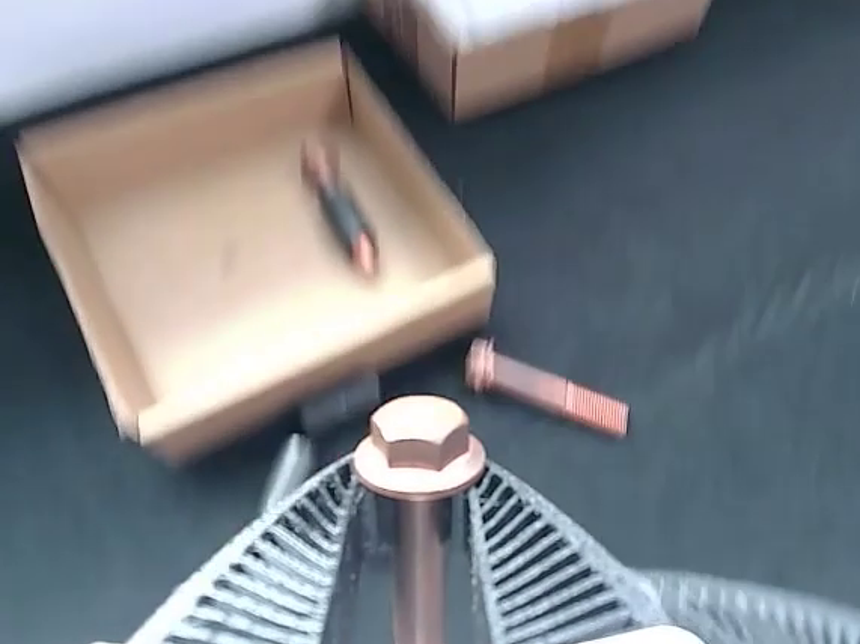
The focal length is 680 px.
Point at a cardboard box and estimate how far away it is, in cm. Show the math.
Position in the image: (179, 265)
Opposite edges: (72, 307), (429, 165)
Span in pixels = sqrt((429 - 72)^2 + (307 - 165)^2) = 384 px
Actual span: about 16.7 cm
Depth = focal length * actual span / span in pixels = 680 * 16.7 / 384 = 29.6 cm
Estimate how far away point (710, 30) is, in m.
0.443
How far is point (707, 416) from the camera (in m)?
0.320
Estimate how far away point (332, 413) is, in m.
0.285
